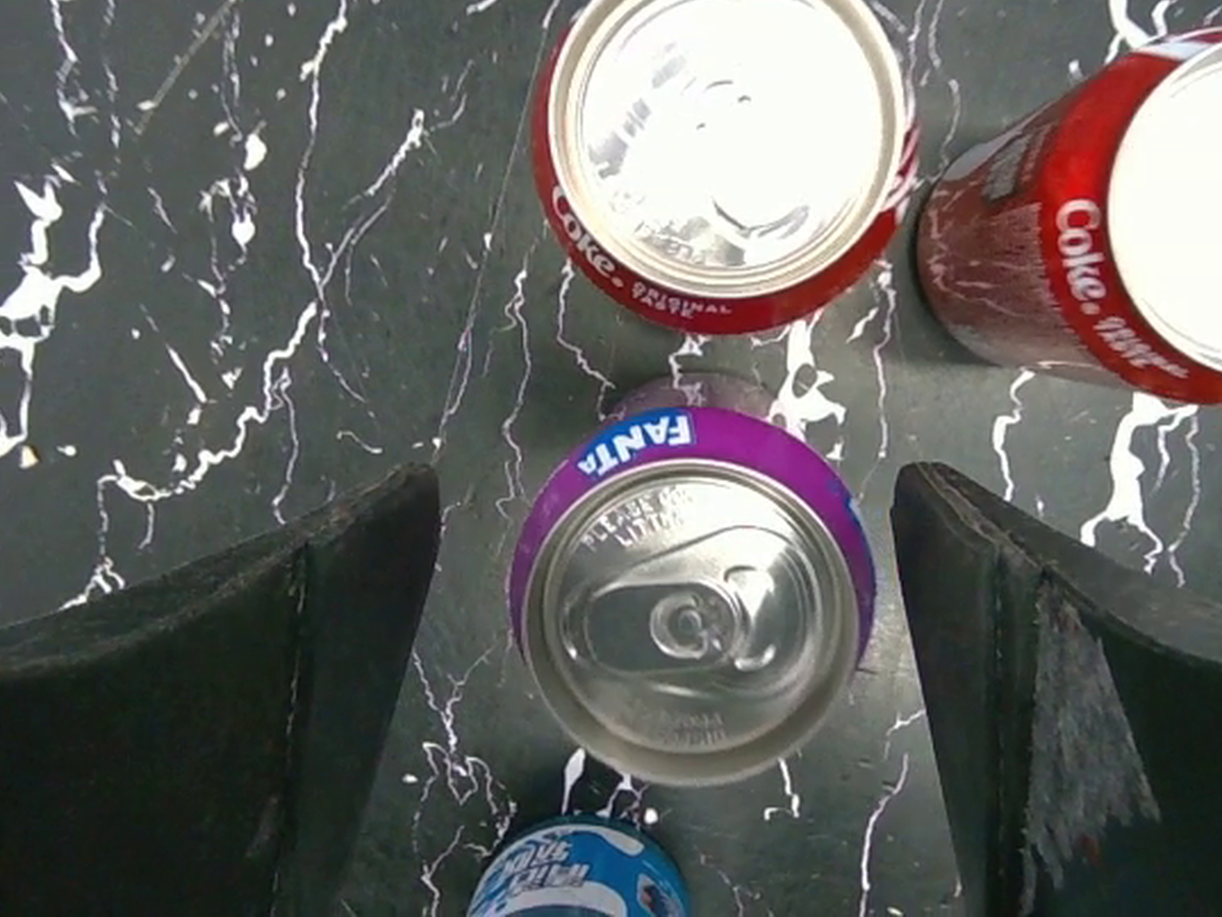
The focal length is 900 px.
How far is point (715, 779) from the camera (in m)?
0.144
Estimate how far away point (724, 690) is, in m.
0.143
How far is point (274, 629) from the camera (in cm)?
9.1
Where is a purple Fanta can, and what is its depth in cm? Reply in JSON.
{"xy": [692, 585], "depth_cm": 14.1}
